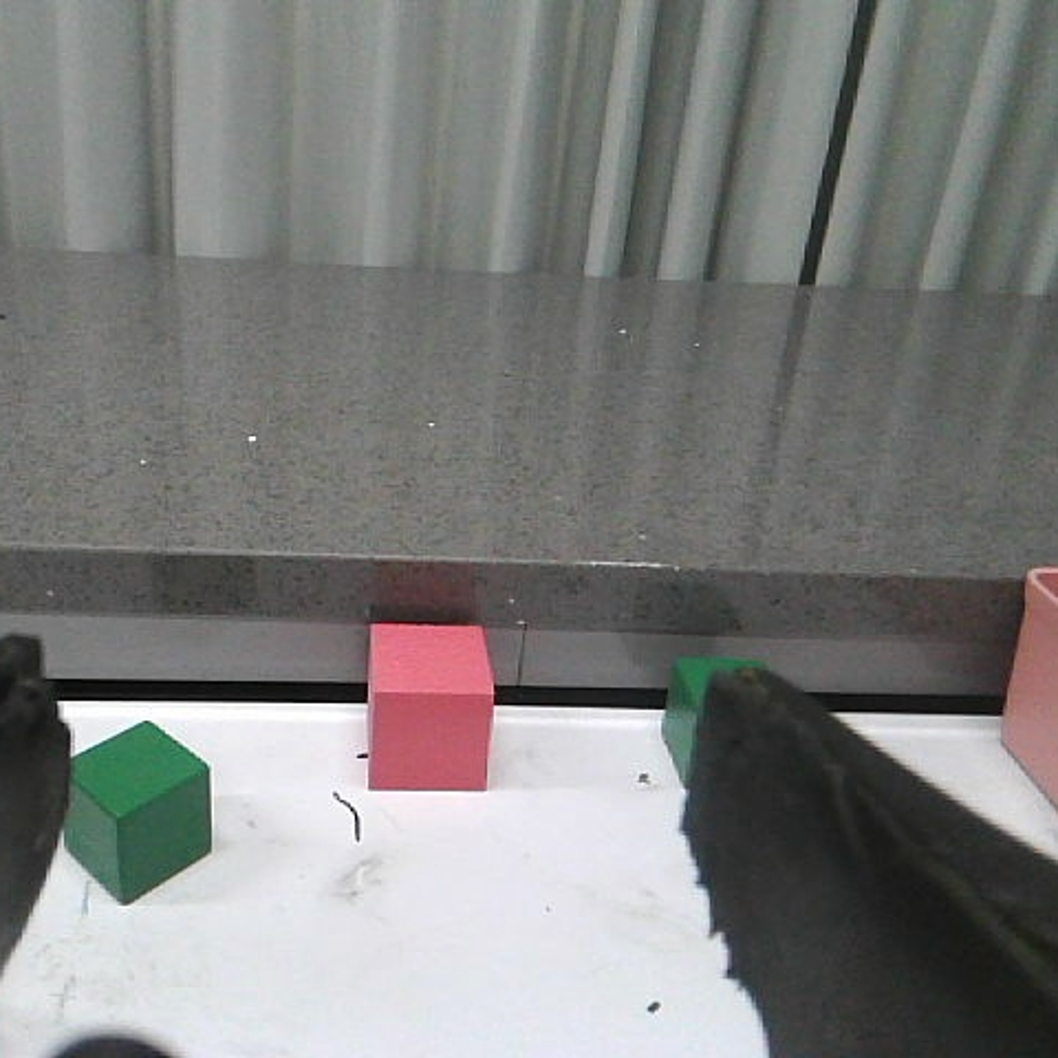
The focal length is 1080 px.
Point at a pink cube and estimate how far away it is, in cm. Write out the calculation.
Pixel: (430, 671)
Edge pixels: (430, 627), (430, 787)
Span in pixels = 787 − 627 = 160 px
Real span ≈ 8.0 cm
Depth = focal length × real span / span in pixels = 1080 × 8.0 / 160 = 54.0 cm
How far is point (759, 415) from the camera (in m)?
0.788
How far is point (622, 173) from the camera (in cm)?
112.4
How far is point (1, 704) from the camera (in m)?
0.092
